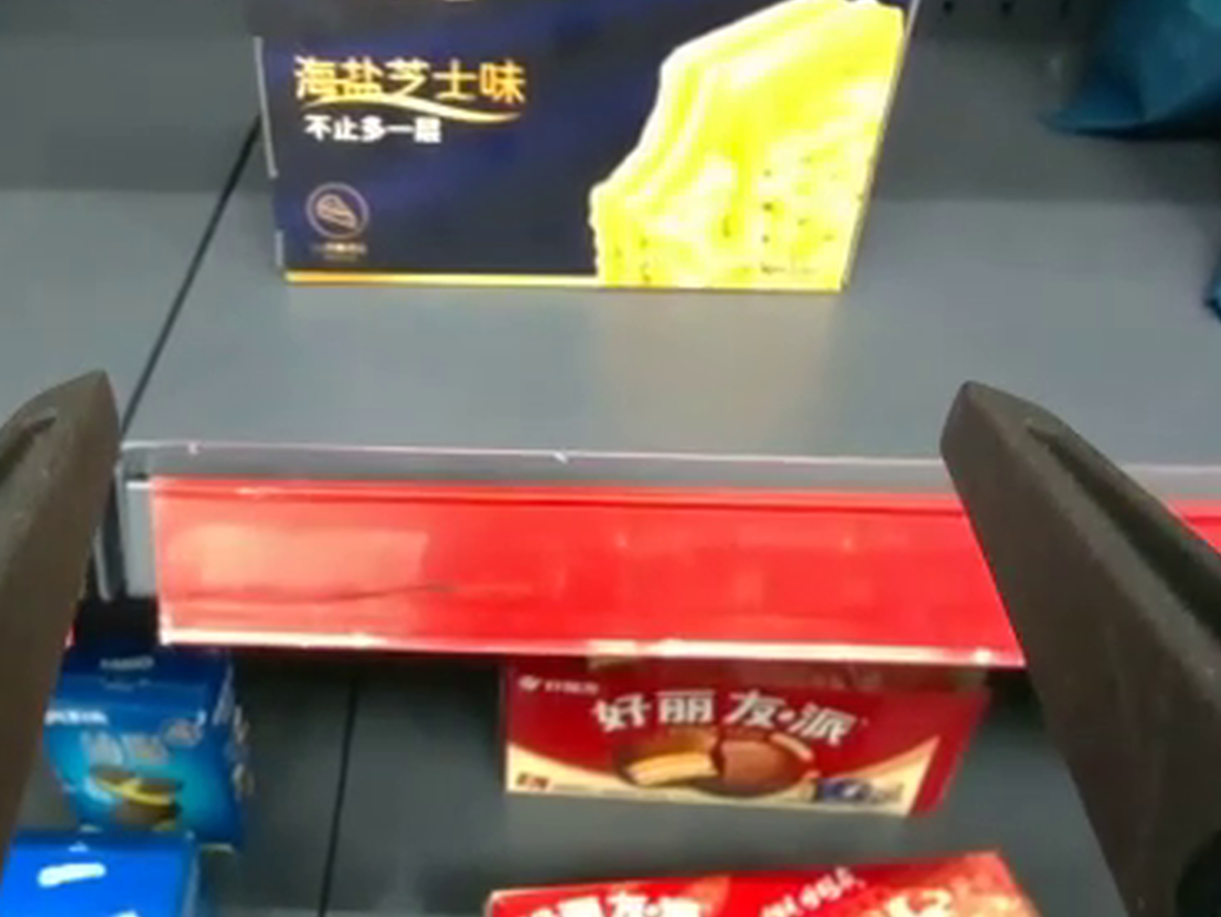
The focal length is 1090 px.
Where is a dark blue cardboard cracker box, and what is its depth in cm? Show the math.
Position in the image: (587, 38)
Edges: (260, 68), (895, 78)
Apparent size = sqrt((895 - 260)^2 + (78 - 68)^2) = 635 px
Physical size: about 16.8 cm
Distance = focal length * physical size / apparent size = 1090 * 16.8 / 635 = 28.8 cm
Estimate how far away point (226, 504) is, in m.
0.265
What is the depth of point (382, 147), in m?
0.304
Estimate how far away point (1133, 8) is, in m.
0.403
